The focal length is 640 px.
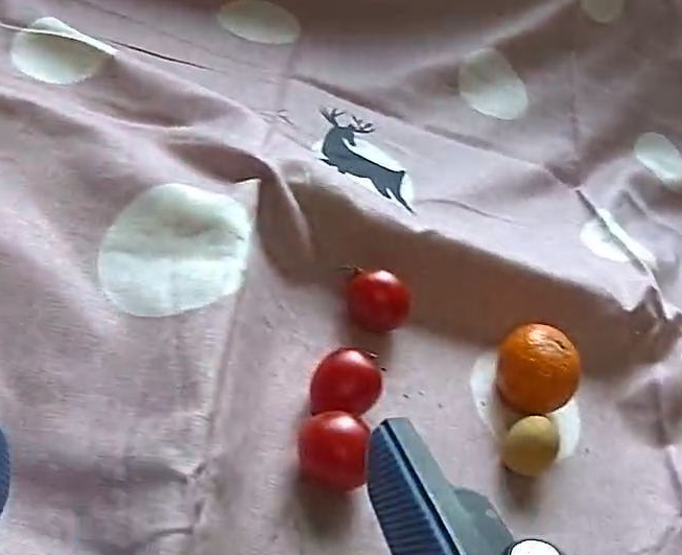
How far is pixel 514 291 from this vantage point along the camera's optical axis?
1.070 ft

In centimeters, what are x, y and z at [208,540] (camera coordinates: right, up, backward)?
(-3.7, -7.9, -17.7)

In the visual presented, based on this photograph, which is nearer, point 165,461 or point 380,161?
point 165,461

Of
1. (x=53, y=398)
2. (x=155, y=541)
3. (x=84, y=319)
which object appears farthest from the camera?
(x=84, y=319)

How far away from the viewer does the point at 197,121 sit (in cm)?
32.9

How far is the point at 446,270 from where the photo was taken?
0.32 m

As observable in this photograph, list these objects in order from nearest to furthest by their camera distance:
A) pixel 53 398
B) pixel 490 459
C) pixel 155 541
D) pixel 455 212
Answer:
1. pixel 155 541
2. pixel 53 398
3. pixel 490 459
4. pixel 455 212

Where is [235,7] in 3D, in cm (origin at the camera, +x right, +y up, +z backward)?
(-7.8, 21.7, -48.0)

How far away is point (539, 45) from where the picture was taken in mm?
528

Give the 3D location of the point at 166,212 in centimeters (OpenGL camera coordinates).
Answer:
(-7.2, 2.7, -25.8)

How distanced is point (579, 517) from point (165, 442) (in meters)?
0.19

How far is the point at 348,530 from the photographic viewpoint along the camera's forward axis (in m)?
0.22

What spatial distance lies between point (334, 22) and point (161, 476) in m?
0.42

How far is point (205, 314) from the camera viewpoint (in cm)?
22.4

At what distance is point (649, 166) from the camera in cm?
53.3

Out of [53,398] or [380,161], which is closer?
[53,398]

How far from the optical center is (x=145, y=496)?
169 mm

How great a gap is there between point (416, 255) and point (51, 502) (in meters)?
0.20

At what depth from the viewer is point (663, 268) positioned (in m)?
0.45

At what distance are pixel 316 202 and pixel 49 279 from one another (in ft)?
0.41

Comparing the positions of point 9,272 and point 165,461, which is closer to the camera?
point 165,461

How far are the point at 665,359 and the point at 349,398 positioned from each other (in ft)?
0.70

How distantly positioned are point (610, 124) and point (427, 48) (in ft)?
0.60
